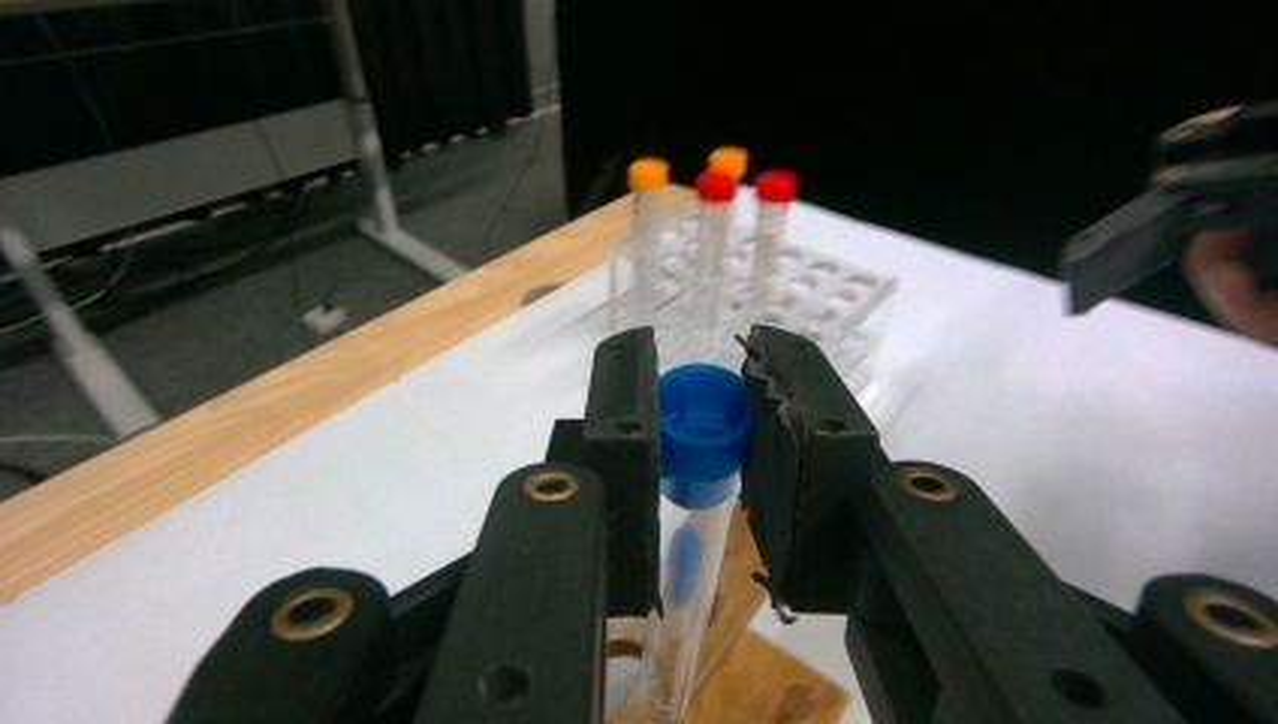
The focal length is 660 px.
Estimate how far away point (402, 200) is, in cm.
208.0
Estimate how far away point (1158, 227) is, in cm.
20.1
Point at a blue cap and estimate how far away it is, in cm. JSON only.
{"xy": [703, 387], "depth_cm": 9.7}
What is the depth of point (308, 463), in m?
0.353
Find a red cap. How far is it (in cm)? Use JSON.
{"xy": [779, 182], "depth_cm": 34.7}
